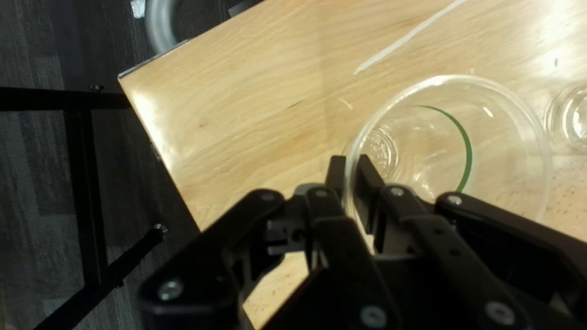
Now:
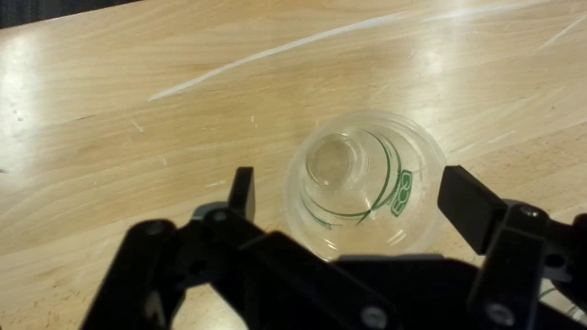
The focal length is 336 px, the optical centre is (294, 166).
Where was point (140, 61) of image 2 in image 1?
[342, 31]
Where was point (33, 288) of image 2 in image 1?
[270, 278]
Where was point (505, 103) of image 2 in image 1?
out of view
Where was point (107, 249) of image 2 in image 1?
hidden
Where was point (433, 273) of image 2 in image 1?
on the gripper
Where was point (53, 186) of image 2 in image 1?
[274, 179]
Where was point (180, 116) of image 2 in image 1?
[390, 84]
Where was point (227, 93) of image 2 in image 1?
[440, 47]
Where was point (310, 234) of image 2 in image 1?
[555, 199]
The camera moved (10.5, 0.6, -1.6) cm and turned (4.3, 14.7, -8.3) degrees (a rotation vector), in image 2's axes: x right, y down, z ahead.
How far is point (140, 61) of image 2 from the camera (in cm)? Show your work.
Match in image 1: (342, 31)
Lens distortion: small
Corrected for the turn = (342, 31) rotated by (-4.3, -14.7, 8.3) degrees = (272, 63)
Shift in x = 272 − 140 = 132 px
Pixels from centre = 272 − 294 = -22 px
Depth = (focal length × move right − pixels from centre × move ahead) ÷ shift = (336 × 10.5 − (-22) × (-1.6)) ÷ 132 = (3528 − 35.2) ÷ 132 = 3492.8 ÷ 132 = 26.5 cm
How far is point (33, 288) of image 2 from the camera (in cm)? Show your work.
Match in image 1: (270, 278)
Lens distortion: small
Corrected for the turn = (270, 278) rotated by (-4.3, -14.7, 8.3) degrees = (158, 303)
Shift in x = 158 − 33 = 125 px
Pixels from centre = 158 − 294 = -136 px
Depth = (focal length × move right − pixels from centre × move ahead) ÷ shift = (336 × 10.5 − (-136) × (-1.6)) ÷ 125 = (3528 − 217.6) ÷ 125 = 3310.4 ÷ 125 = 26.5 cm
